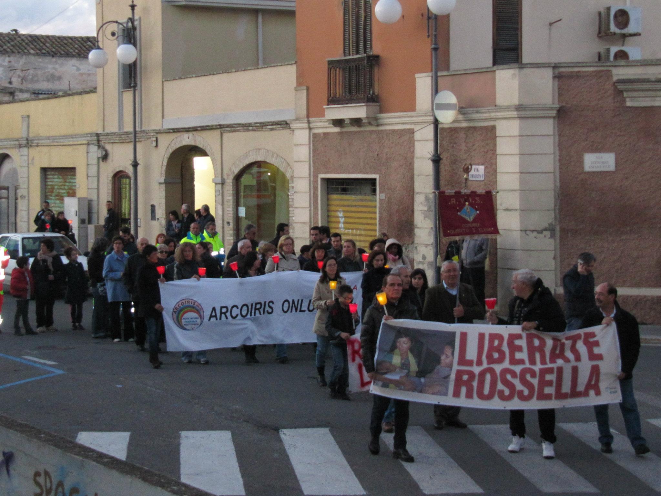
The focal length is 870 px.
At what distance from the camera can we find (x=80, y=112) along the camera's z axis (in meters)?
29.5

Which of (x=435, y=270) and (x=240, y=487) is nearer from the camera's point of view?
(x=240, y=487)

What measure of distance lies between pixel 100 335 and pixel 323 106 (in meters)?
8.17

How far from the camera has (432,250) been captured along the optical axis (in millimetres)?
17891

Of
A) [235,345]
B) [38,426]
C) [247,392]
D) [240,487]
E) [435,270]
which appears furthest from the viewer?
[435,270]

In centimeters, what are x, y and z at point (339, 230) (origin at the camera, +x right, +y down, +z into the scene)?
(21, -40, 2025)

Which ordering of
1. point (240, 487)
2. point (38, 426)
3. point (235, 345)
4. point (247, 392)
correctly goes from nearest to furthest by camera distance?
point (240, 487) → point (38, 426) → point (247, 392) → point (235, 345)

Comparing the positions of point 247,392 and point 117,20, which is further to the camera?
point 117,20

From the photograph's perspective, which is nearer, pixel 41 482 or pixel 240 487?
pixel 41 482

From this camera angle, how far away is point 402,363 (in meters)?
8.09

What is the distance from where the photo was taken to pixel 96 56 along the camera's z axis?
77.6ft

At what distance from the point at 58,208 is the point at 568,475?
26.6 metres

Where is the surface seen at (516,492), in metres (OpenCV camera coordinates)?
(1.55, 2.03, 7.20)

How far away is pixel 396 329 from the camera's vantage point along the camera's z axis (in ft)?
26.6

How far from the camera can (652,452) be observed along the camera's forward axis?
828cm

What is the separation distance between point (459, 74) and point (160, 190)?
38.1 feet

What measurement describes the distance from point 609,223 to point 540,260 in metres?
1.43

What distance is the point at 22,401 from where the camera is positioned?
1002 centimetres

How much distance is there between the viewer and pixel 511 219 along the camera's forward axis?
54.1 ft

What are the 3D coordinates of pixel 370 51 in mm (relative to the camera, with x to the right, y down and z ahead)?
(881, -4348, 19156)

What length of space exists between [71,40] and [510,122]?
32.1m

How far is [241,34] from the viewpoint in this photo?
2689 cm

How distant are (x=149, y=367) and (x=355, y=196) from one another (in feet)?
29.2
